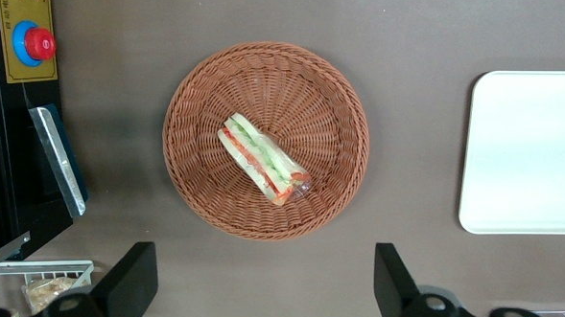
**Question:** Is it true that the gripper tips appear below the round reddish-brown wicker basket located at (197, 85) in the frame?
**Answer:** Yes.

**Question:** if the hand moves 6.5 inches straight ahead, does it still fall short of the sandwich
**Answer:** yes

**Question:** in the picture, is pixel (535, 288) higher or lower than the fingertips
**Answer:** Pixel (535, 288) is lower in the picture.

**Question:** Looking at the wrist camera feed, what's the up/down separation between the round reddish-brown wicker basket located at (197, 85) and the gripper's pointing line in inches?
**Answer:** It's 2.1 inches up.

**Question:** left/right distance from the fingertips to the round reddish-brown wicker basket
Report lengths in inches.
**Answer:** For the round reddish-brown wicker basket: 4.9 inches left.

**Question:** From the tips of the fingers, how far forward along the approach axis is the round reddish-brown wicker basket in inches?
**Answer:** Approx. 14.6 inches.

